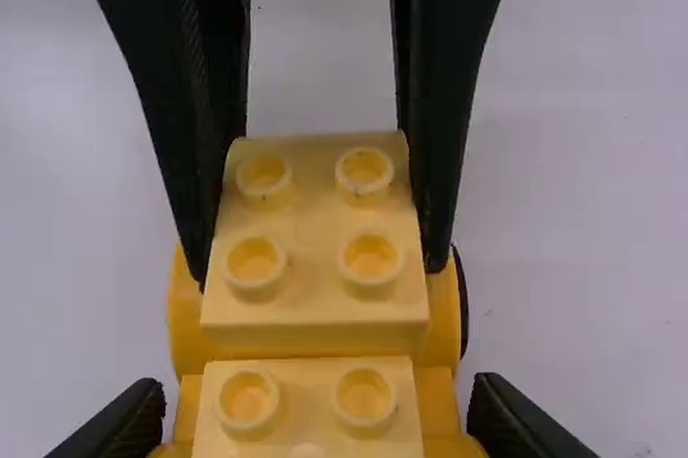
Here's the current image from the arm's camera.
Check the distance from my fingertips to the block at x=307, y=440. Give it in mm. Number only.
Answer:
26
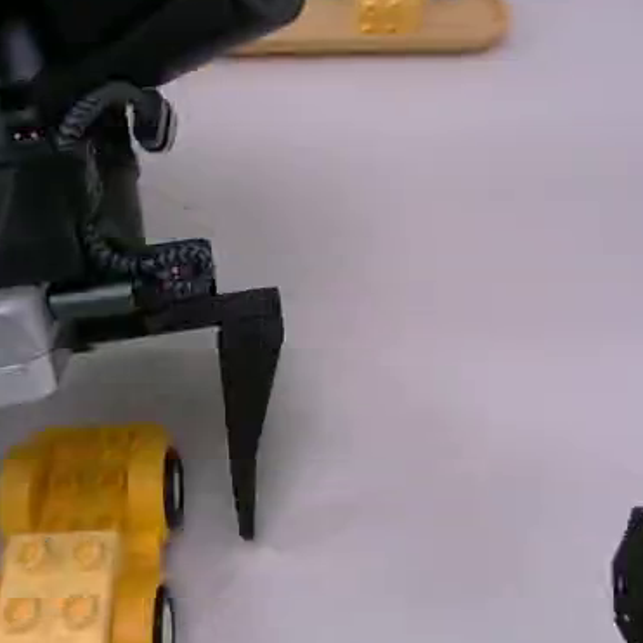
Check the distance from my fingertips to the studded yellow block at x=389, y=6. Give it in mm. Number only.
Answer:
406
